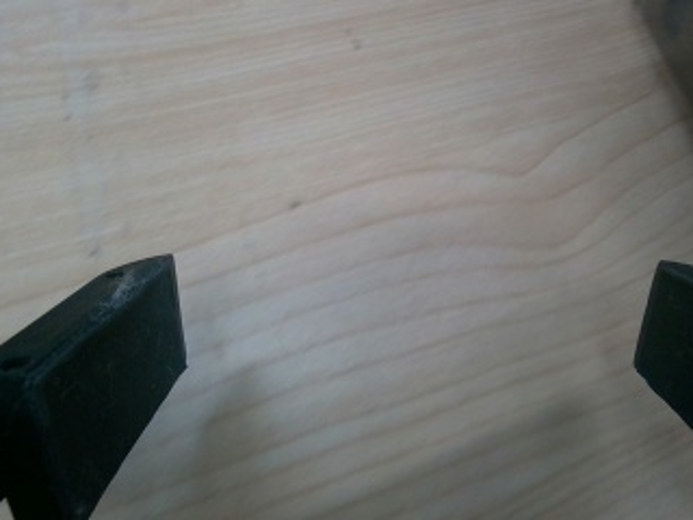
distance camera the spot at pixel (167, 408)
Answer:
Somewhere near 10.8 centimeters.
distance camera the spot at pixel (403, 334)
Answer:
Somewhere near 11.4 centimeters.
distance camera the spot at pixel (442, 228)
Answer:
Somewhere near 12.7 centimeters.
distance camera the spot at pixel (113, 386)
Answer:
Somewhere near 6.9 centimeters.
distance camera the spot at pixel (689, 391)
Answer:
Somewhere near 7.3 centimeters.
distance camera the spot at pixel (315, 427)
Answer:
Somewhere near 10.4 centimeters.
